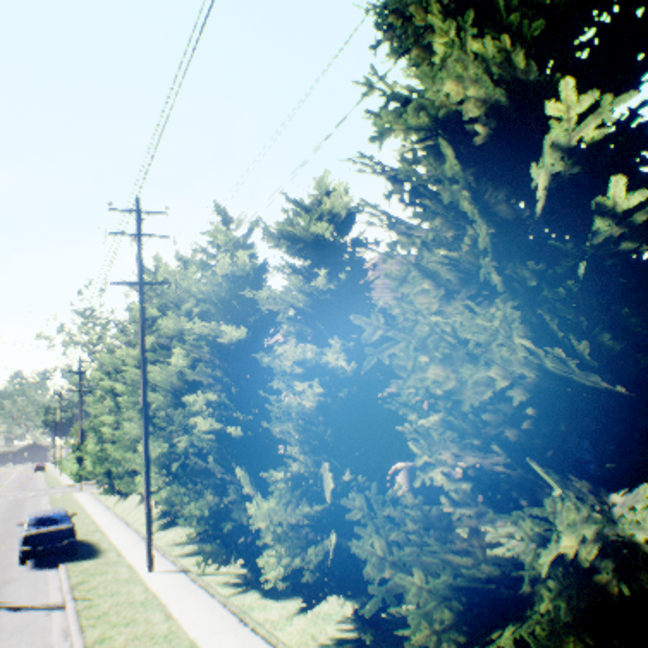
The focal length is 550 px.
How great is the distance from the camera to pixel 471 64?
5.96 metres

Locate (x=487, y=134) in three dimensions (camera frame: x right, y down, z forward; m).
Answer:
(1.77, -2.10, 6.25)

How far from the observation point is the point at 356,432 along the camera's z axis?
35.6 ft

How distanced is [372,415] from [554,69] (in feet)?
21.2

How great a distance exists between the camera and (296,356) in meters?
10.9

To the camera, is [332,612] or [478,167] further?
[332,612]

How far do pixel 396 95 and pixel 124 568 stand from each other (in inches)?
628

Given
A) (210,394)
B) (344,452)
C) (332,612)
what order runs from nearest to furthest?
(344,452)
(332,612)
(210,394)

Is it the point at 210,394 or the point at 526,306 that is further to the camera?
the point at 210,394

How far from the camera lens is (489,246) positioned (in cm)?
568

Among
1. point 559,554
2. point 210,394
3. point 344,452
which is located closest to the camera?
point 559,554

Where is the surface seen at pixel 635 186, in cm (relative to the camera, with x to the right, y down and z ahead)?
(327, -148, 623)

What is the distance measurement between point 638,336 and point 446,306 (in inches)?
82.9

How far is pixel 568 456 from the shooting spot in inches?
254

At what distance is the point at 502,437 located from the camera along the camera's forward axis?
22.1 feet

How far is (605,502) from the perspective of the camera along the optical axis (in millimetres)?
5133

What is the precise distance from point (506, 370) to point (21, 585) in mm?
16716

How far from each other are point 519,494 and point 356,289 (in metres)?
5.26

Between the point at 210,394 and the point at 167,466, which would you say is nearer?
the point at 210,394

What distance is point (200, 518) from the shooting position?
47.9ft

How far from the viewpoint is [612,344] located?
544 centimetres

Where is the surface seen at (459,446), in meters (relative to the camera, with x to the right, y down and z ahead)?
(1.54, 1.41, 6.68)

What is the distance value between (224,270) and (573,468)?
1175 centimetres
